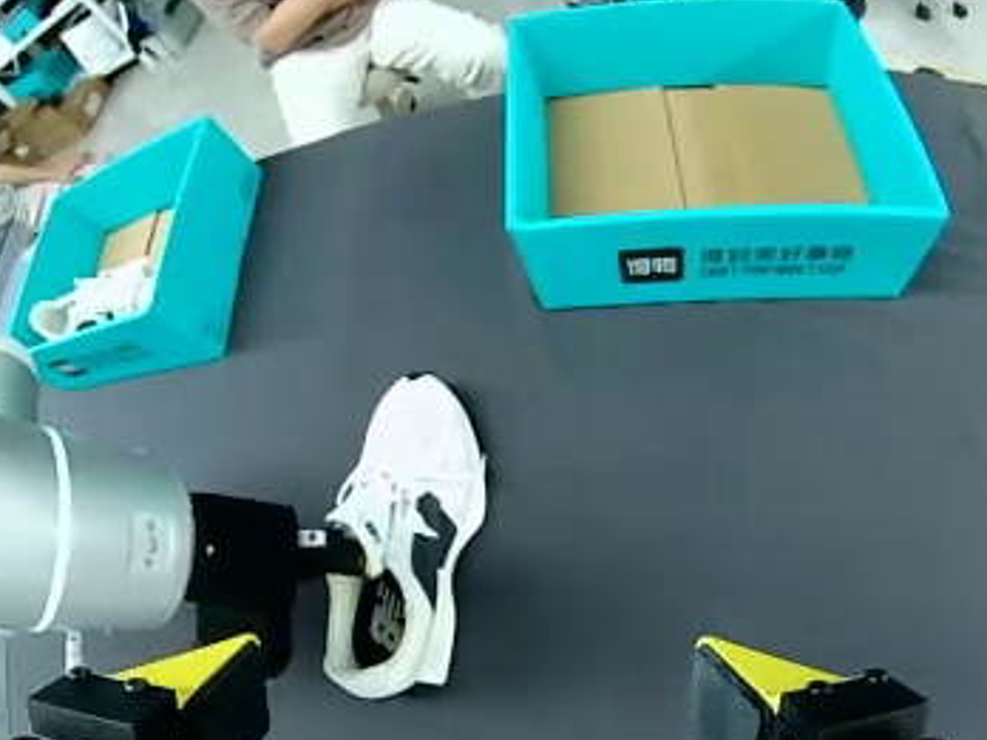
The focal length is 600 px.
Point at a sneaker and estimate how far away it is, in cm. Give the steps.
Pixel: (415, 491)
Endpoints: (365, 695), (438, 380)
Span in the image = √((438 − 365)² + (695 − 380)²) = 323 px
Real span ≈ 28.0 cm
Depth = focal length × real span ÷ span in the image = 600 × 28.0 ÷ 323 = 52.0 cm
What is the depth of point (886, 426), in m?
0.450
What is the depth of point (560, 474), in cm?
53.0
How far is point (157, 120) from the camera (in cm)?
234.5
